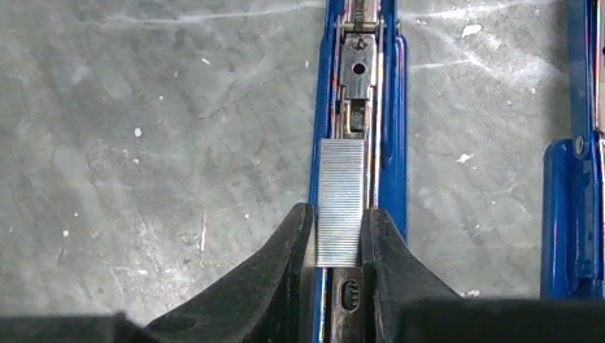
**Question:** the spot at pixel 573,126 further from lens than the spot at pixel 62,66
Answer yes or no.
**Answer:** no

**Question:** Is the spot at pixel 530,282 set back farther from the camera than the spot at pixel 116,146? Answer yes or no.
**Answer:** no

